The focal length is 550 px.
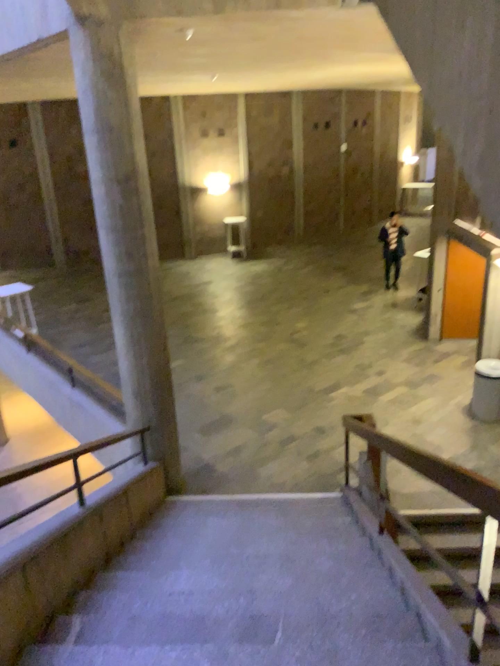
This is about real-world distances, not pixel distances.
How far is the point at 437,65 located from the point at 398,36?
114 centimetres

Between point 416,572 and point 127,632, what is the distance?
1562mm

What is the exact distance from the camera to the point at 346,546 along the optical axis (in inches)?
154

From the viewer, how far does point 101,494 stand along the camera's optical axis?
3809 mm

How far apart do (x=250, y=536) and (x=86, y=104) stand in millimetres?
3782

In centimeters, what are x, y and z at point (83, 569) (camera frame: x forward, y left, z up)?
(339, 101, -150)

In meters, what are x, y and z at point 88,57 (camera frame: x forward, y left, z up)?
(4.62, 1.34, 2.24)

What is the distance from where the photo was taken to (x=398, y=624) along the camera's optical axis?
105 inches

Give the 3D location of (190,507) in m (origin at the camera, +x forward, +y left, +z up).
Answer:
(4.97, 0.53, -1.63)

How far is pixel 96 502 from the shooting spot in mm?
3660

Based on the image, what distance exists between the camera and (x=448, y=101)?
287 cm

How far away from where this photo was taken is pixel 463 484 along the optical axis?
7.38 feet

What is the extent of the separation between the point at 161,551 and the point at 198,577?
574 mm

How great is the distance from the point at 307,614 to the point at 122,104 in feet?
14.0

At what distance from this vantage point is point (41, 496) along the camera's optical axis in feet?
10.3

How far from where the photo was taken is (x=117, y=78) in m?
4.82

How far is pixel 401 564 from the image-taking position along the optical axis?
333 cm
